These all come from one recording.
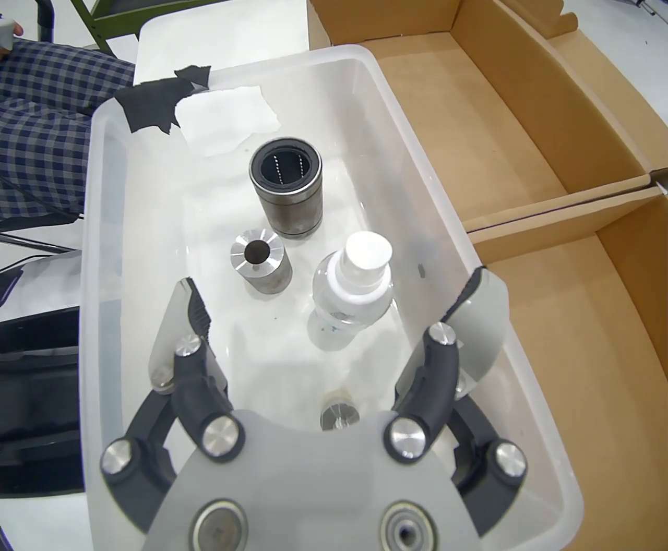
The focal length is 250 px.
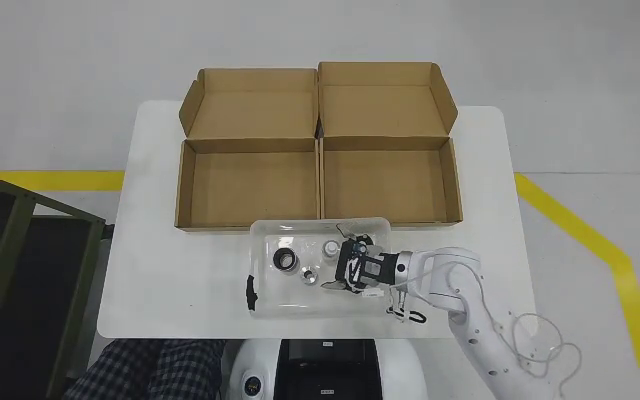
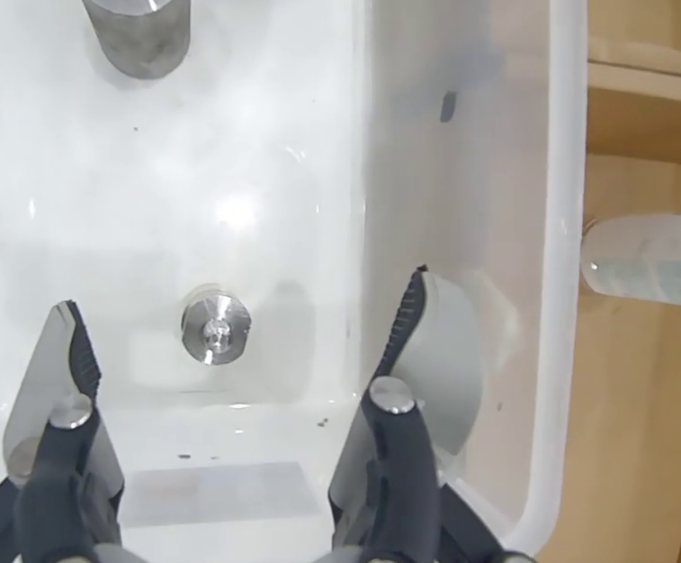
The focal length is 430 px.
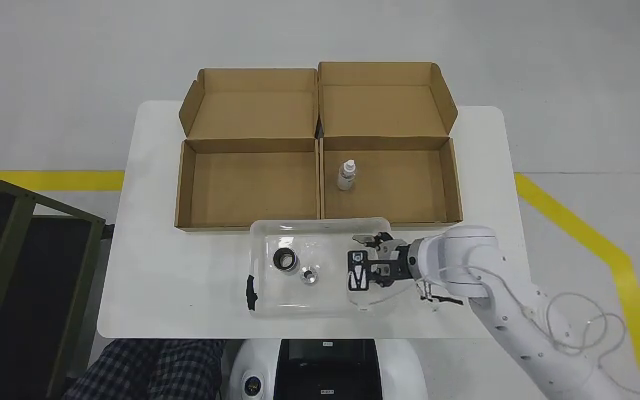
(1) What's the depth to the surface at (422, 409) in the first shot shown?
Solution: roughly 0.066m
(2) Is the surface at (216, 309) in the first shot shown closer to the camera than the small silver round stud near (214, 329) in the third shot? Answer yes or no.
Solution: no
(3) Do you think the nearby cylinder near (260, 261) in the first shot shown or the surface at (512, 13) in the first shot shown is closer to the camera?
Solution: the nearby cylinder near (260, 261) in the first shot shown
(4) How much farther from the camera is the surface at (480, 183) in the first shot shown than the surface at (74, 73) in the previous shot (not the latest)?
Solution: 0.087m
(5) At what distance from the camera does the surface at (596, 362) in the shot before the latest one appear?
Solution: roughly 0.249m
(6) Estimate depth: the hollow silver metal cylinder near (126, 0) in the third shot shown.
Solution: roughly 0.119m
